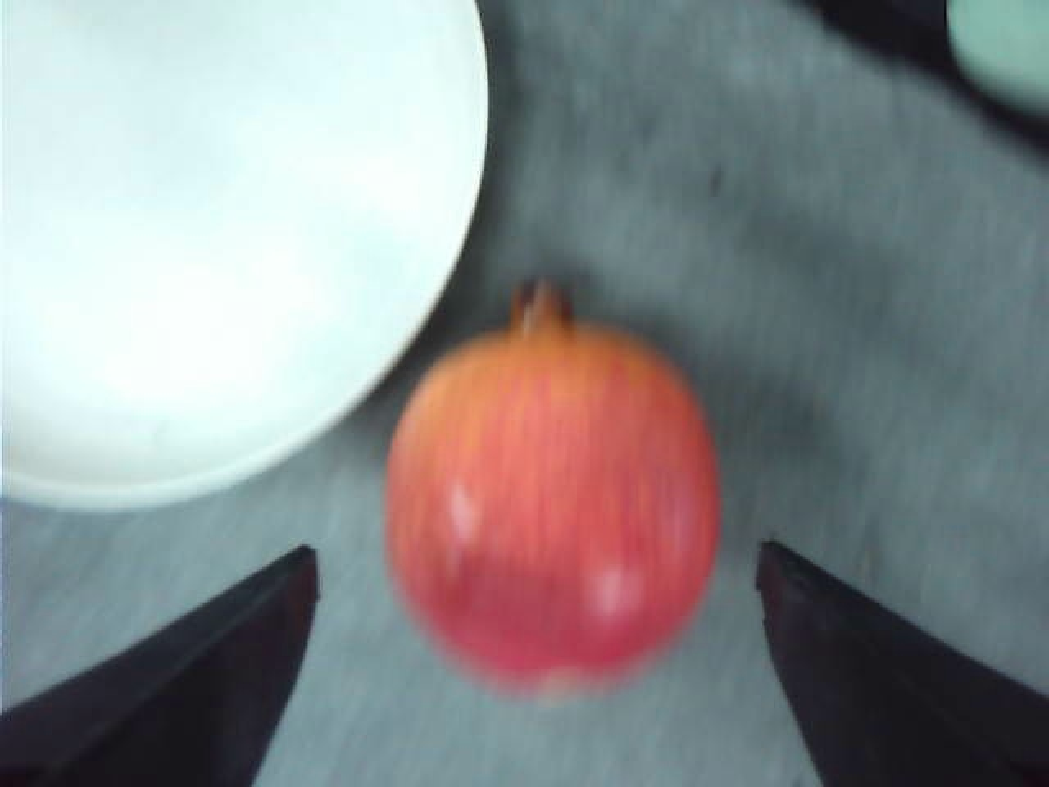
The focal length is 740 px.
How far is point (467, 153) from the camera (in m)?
0.193
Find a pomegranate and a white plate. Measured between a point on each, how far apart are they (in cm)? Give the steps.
Pomegranate: at (551, 474), depth ≈ 13.9 cm
White plate: at (241, 179), depth ≈ 22.2 cm
Offset in the image plane ≈ 12.0 cm
Depth offset = 22.2 - 13.9 = 8.3 cm
Distance = sqrt(offset in the image plane^2 + depth offset^2) = sqrt(12.0^2 + 8.3^2) = 14.6 cm
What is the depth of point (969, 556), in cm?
20.0
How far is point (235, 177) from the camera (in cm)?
22.2
